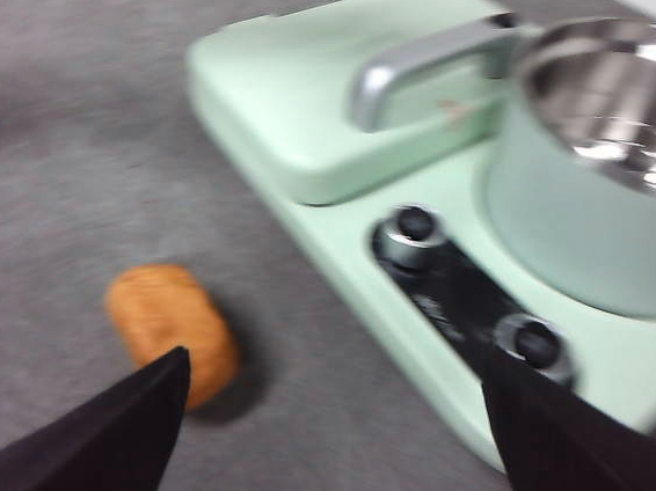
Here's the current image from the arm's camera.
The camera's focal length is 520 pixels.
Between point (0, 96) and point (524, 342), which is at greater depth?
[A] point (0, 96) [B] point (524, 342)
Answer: A
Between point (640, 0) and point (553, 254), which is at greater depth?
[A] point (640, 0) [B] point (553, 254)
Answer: A
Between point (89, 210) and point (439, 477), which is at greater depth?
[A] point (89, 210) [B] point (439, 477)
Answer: A
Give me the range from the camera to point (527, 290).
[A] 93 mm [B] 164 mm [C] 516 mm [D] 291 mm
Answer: D
